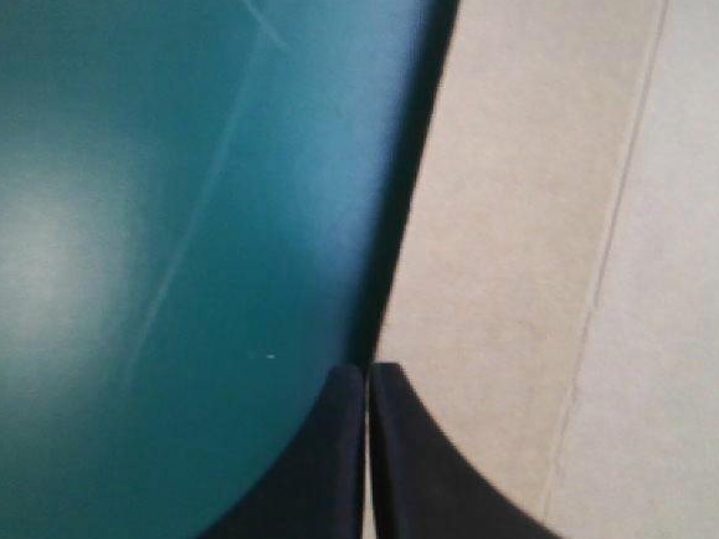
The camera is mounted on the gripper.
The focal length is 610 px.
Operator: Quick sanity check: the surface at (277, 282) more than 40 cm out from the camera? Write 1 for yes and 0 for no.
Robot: 0
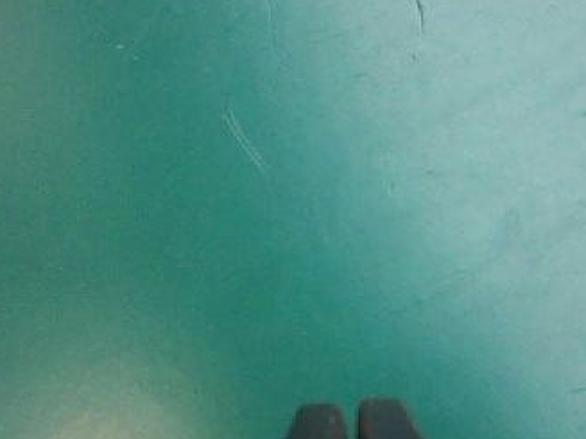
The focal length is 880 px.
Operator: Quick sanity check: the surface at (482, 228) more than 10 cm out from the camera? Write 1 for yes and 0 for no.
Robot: 1
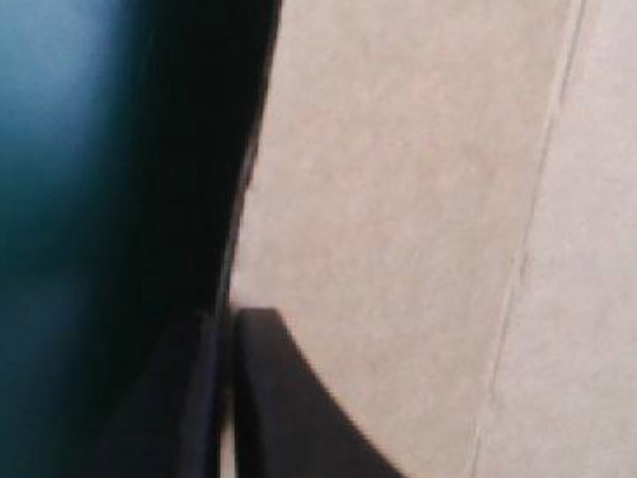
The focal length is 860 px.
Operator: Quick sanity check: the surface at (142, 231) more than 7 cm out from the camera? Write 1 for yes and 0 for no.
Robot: 1
